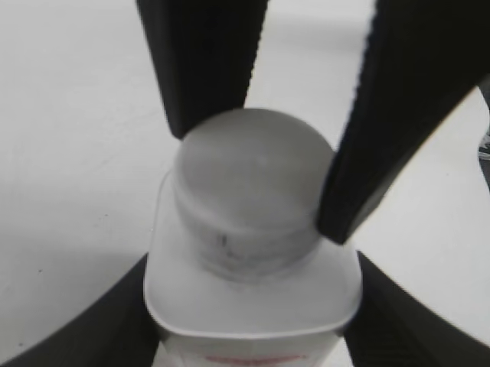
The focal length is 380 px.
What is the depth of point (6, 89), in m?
0.25
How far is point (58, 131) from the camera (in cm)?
22.6
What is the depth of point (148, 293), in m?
0.09
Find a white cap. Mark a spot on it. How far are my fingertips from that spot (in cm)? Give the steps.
Where the fingertips would meet: at (253, 282), depth ≈ 12.0 cm
White cap: at (242, 267), depth ≈ 8.4 cm
Forward = object depth - fingertip depth = 8.4 - 12.0 = -3.6 cm
Right of the fingertips ≈ -0.3 cm
Down from the fingertips ≈ -1.4 cm
Distance = √(forward² + right² + down²) = √((-3.6)² + (-0.3)² + (-1.4)²) = 3.9 cm
